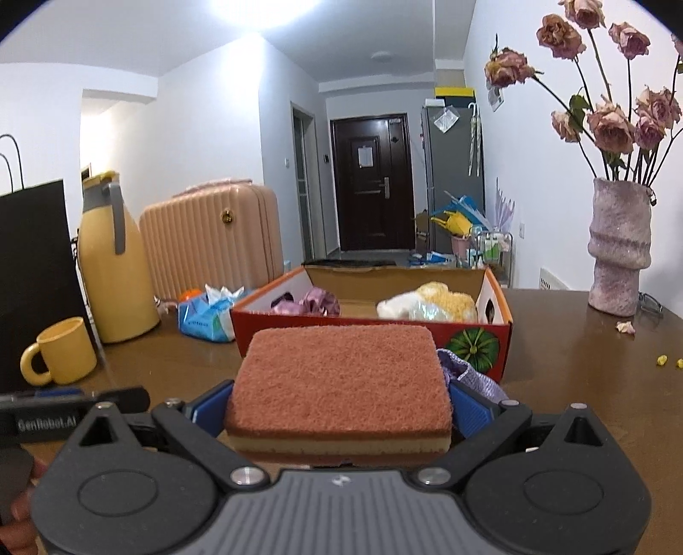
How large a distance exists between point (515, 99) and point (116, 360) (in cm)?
211.7

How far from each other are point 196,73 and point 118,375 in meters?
3.47

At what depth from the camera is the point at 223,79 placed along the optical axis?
236.9 cm

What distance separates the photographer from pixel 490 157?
2.29m

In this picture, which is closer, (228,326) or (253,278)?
(228,326)

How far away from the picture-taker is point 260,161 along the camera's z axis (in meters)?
2.62

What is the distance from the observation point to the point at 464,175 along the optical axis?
2684mm

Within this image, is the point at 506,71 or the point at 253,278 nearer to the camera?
the point at 506,71

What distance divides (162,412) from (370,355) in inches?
3.50

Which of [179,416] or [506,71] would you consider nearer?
[179,416]

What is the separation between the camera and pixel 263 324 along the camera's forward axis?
37.3cm

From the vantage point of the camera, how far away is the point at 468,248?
2291 millimetres

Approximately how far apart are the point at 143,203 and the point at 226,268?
3.45 m

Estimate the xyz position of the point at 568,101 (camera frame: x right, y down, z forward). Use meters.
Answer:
(0.842, -0.767, 0.761)

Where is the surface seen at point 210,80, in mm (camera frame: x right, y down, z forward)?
(-1333, -2300, 2393)

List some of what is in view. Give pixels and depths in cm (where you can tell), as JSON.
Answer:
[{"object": "black bag", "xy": [35, 273]}, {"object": "red cardboard box", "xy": [405, 328], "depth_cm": 15.4}, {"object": "lilac cloth", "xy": [463, 369]}, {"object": "reddish-brown scouring sponge", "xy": [339, 379], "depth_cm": 12.7}, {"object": "yellow-white plush", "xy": [431, 303], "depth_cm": 38.7}]

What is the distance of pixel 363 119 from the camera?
4.18 metres

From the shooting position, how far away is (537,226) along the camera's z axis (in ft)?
4.52
